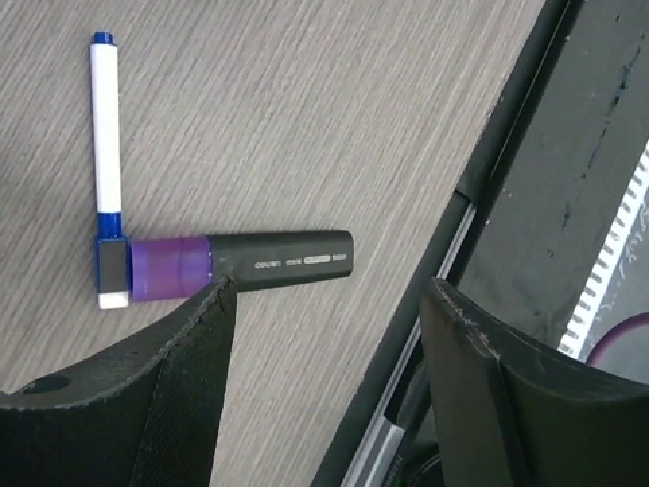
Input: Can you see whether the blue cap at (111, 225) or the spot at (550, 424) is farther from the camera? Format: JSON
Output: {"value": "blue cap at (111, 225)"}
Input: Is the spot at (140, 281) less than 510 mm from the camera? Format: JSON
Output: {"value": true}
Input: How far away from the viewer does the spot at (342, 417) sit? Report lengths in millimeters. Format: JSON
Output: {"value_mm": 291}
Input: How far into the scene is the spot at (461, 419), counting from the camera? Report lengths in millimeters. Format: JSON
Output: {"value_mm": 105}
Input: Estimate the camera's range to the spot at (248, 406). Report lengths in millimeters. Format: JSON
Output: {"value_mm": 266}
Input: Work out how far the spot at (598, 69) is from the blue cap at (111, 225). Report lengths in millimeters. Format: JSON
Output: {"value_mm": 314}
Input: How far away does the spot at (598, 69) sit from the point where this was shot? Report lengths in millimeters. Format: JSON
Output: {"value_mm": 338}
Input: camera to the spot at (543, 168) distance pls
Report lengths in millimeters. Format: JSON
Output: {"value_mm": 329}
